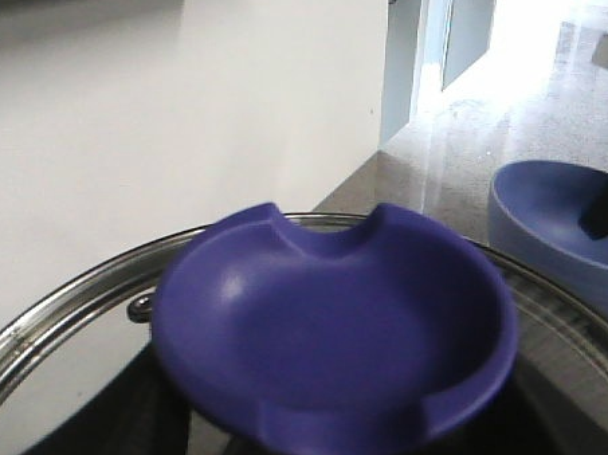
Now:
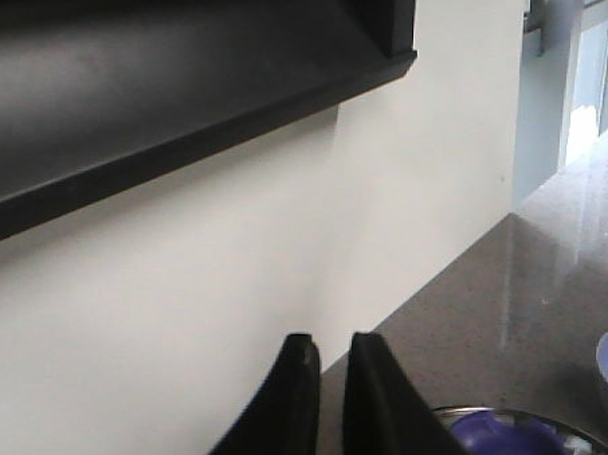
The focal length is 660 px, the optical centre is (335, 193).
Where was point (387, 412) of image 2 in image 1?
on the gripper
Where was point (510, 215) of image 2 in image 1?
[379, 152]
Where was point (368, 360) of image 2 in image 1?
on the gripper
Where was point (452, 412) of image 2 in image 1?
hidden
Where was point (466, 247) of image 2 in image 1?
[335, 186]
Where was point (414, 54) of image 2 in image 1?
out of view
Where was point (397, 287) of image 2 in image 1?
hidden
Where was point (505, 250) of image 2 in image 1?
[377, 187]
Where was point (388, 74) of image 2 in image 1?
out of view
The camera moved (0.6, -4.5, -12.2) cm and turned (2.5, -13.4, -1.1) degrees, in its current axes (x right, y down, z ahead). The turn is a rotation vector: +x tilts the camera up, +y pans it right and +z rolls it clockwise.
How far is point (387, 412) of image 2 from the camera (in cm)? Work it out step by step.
Same point in image 1: it moves with the camera, so can't triangulate
Depth ≈ 8.3 cm
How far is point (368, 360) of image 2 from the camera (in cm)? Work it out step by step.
Same point in image 1: it moves with the camera, so can't triangulate
Depth ≈ 9.8 cm
